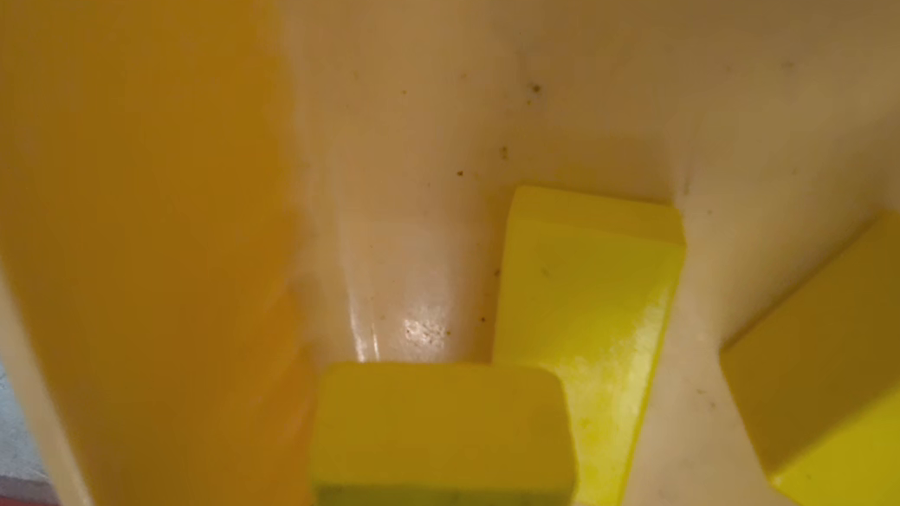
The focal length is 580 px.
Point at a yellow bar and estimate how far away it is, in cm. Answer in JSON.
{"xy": [585, 334], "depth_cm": 10.7}
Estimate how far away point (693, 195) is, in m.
0.110
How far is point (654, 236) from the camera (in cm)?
10.0
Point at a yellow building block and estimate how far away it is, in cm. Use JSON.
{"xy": [436, 451], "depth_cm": 7.0}
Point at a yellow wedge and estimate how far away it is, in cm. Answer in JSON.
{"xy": [876, 386], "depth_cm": 9.0}
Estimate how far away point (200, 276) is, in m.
0.105
